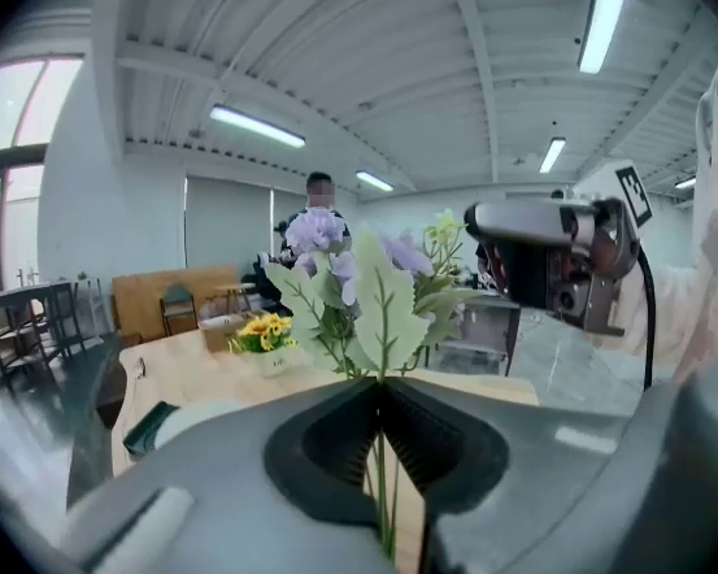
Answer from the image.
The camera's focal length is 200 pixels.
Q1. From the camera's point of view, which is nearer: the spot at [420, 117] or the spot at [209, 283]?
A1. The spot at [420, 117].

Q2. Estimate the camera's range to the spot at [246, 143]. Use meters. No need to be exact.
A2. 2.5 meters.

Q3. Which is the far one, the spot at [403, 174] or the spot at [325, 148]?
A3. The spot at [403, 174].

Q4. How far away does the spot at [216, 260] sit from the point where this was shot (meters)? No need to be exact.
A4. 3.1 meters.

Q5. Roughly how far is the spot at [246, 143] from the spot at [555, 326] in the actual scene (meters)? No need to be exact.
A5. 5.9 meters.

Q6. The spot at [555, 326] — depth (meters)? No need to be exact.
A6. 2.3 meters.

